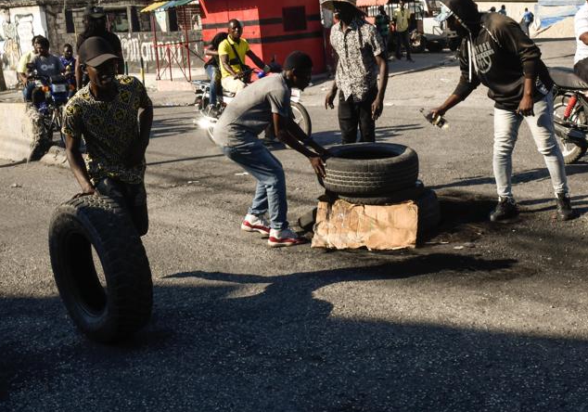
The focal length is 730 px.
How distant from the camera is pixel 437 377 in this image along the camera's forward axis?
3.90 meters

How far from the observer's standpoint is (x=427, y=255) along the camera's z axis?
6.04 m

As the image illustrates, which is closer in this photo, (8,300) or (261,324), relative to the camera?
(261,324)

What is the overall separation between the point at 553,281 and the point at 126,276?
3.00m

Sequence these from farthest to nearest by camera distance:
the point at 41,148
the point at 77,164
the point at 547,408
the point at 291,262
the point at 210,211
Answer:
the point at 41,148, the point at 210,211, the point at 291,262, the point at 77,164, the point at 547,408

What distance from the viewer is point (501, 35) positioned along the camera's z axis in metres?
6.41

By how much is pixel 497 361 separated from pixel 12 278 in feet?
13.6

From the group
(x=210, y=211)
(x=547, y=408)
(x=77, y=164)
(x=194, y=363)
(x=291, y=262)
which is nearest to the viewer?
(x=547, y=408)

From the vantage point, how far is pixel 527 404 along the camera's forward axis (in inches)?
140

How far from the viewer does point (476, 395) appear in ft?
12.1

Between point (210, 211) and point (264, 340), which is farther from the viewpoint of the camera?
point (210, 211)

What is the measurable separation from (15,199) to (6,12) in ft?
115

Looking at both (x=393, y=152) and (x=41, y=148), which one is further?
(x=41, y=148)

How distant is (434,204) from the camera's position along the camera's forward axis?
21.6 feet

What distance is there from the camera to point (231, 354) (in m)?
4.37

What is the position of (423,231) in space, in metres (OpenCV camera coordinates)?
(1.14, 0.22, 6.44)

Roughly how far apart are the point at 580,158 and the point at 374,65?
2951 mm

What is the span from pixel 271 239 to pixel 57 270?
2.18 meters

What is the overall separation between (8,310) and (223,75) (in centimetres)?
738

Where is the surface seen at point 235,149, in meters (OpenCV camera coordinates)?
(-0.52, -0.49, 6.47)

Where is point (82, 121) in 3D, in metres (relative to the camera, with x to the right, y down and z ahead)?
(-1.45, -0.58, 5.00)

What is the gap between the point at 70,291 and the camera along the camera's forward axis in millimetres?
4904

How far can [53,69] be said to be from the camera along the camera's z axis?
1404 centimetres
